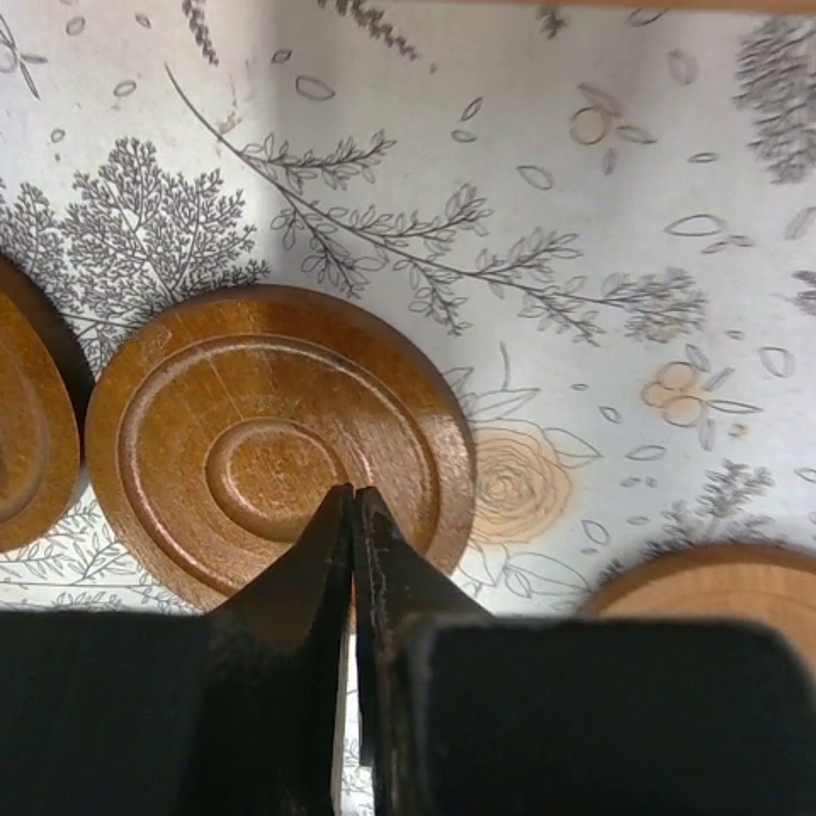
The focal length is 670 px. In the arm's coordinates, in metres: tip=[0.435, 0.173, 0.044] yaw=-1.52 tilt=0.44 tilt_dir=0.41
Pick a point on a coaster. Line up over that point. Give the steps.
Coaster: at (259, 398)
Spot straight below the gripper: (371, 445)
Error right in the image ≈ -0.029 m
Error up in the image ≈ 0.010 m
Image right, in the arm's axes = (cos(yaw), sin(yaw)) = (cos(-1.52), sin(-1.52)) = (0.051, -0.999)
Image up, in the arm's axes = (-sin(yaw), cos(yaw)) = (0.999, 0.051)
Move = error right * image right + error up * image up = -0.029 * (0.051, -0.999) + 0.010 * (0.999, 0.051) = (0.009, 0.029) m
Target = tip + move = (0.435, 0.173) + (0.009, 0.029) = (0.444, 0.202) m
Distance to move = sqrt(0.009^2 + 0.029^2) = 0.030 m
Lined up before the move (within 0.02 m)? 0.030 >= 0.02, so no
